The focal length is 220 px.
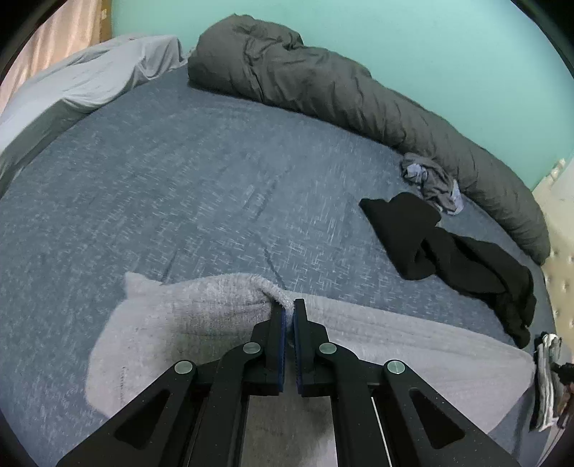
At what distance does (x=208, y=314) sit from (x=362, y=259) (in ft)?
0.794

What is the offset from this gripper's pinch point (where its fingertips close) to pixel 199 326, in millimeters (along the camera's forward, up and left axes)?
(8, -22, 61)

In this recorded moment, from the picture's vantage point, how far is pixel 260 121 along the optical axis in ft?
1.497

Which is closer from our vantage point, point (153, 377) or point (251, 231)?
point (153, 377)

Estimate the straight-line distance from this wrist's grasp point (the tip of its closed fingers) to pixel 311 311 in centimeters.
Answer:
10.9

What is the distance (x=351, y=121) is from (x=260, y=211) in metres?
0.391

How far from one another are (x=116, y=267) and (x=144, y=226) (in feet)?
0.224

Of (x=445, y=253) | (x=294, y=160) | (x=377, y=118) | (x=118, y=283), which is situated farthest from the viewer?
(x=377, y=118)

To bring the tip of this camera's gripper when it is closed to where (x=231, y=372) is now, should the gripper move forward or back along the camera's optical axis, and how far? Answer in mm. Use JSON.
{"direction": "back", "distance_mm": 67}

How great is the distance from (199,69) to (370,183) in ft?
1.784

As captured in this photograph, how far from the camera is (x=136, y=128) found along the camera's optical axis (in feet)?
1.150

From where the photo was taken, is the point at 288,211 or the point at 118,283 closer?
the point at 118,283

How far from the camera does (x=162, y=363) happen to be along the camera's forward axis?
0.431ft

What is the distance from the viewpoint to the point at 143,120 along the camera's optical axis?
1.212ft

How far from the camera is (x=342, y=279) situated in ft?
0.948

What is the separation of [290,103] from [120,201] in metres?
0.464

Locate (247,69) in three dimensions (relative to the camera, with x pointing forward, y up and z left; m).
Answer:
(0.431, 0.450, 0.105)

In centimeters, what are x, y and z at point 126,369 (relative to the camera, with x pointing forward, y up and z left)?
(12.3, -10.3, 13.3)

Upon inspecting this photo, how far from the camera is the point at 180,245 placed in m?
0.252

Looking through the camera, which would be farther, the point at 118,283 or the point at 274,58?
the point at 274,58

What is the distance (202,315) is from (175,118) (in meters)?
0.469

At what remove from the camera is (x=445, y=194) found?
0.476 metres

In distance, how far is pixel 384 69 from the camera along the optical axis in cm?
60.0

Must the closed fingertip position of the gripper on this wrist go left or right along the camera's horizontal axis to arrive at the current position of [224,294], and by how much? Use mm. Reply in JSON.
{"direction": "left", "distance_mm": 41}

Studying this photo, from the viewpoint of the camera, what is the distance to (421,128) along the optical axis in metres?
0.493

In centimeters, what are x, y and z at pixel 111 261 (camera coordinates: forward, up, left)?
(20.7, -2.1, 21.6)

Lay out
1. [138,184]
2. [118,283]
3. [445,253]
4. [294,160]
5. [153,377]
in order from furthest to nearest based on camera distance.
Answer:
[294,160], [445,253], [138,184], [118,283], [153,377]
